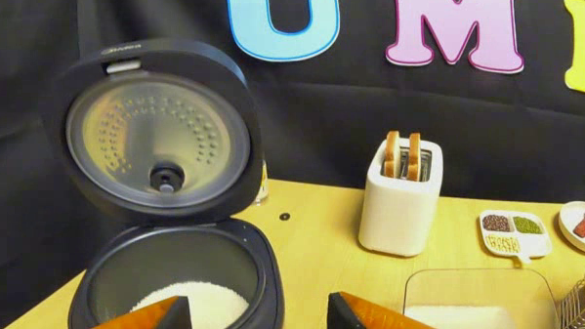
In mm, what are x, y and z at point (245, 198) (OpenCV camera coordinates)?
(-56, 47, 374)

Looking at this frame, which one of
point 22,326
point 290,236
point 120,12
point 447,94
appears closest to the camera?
point 22,326

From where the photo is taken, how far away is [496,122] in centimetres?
64.7

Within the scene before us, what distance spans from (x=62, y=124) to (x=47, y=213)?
2.396 feet

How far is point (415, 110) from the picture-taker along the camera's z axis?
2.305ft

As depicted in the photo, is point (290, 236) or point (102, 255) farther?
point (290, 236)

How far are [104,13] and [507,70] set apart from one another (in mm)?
1181

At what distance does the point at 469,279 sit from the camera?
15.22 inches

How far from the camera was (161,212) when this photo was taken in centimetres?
36.7

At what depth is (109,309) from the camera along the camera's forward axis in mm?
283

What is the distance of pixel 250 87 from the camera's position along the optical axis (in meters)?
0.790

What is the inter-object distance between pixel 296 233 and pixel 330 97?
1.247ft

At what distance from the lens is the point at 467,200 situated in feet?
2.203

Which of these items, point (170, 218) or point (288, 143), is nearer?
point (170, 218)

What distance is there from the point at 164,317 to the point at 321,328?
0.344 meters

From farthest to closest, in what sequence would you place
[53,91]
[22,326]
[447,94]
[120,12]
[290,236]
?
[120,12] > [447,94] > [290,236] > [22,326] > [53,91]

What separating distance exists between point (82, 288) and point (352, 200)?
0.587 m

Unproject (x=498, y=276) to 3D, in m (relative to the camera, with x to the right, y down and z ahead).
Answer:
(0.322, 0.194, 0.374)

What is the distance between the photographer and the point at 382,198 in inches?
19.16

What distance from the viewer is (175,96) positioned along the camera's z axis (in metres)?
0.274

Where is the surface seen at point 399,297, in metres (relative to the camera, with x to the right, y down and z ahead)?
(0.175, 0.237, 0.434)

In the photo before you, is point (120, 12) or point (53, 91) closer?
point (53, 91)

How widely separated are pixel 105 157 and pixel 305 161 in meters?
0.572
